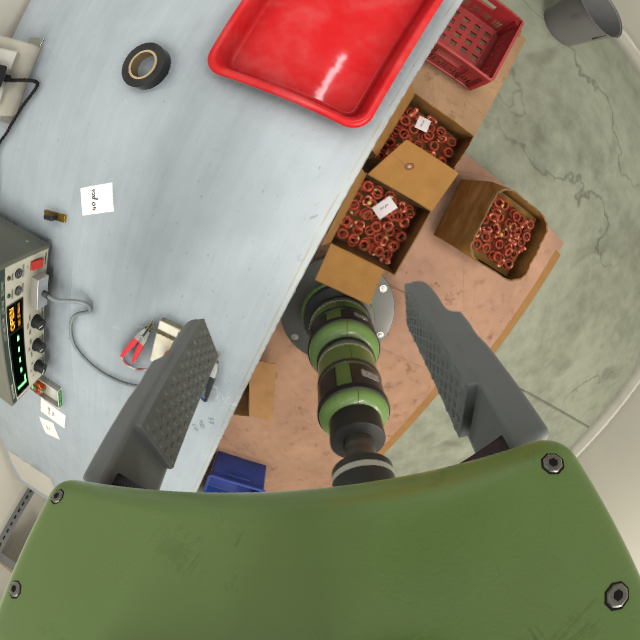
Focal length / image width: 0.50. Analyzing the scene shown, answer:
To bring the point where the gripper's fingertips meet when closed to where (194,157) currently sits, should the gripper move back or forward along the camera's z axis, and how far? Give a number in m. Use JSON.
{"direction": "forward", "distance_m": 0.181}

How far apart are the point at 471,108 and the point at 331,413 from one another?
1.084 m

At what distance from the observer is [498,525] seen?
32mm

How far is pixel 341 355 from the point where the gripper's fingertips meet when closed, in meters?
0.612

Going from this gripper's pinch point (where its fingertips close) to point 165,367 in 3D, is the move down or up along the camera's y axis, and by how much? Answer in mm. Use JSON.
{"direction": "down", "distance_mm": 18}

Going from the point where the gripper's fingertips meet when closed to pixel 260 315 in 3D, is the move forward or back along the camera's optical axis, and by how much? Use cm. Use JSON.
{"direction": "forward", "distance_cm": 27.4}

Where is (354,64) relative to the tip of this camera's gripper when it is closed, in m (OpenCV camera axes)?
(0.046, -0.293, 0.135)

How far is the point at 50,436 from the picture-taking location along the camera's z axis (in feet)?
1.813

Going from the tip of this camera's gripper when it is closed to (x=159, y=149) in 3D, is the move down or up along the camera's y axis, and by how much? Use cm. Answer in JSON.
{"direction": "up", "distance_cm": 21.1}

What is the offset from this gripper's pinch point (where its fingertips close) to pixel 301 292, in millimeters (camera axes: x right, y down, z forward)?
(-58, -96, 957)

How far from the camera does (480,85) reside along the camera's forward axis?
2.398ft

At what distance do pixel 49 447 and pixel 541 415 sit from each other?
2238 millimetres

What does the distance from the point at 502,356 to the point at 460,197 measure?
781 millimetres

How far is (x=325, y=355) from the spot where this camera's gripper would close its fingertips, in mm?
653

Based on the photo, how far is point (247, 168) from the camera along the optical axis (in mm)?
337

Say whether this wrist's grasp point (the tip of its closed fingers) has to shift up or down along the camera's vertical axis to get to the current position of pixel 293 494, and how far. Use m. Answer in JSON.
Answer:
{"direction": "down", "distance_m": 0.028}

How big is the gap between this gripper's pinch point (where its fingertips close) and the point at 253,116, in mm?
294

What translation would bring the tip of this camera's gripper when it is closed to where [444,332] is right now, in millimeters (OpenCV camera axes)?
(47, 4, -49)

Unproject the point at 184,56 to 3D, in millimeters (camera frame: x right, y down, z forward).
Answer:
(-165, -320, 266)

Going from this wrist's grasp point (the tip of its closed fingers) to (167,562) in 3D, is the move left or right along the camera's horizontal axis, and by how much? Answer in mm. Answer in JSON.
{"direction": "left", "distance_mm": 16}
